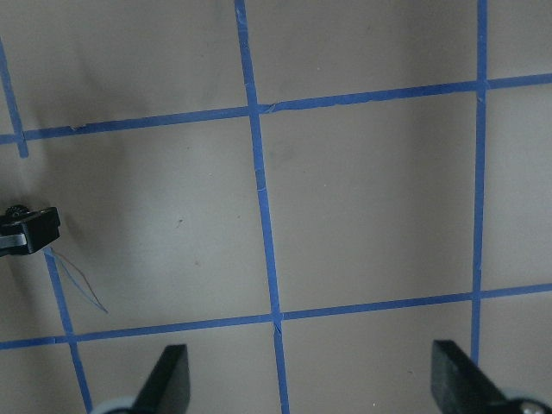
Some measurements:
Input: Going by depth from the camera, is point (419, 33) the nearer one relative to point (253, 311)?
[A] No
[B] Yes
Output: B
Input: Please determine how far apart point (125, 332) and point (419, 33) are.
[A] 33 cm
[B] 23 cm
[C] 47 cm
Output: C
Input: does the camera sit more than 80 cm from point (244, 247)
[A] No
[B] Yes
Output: A
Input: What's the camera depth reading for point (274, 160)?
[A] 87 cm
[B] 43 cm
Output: B
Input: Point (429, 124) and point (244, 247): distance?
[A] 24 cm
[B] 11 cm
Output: A
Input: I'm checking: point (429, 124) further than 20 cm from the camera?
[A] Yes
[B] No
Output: A
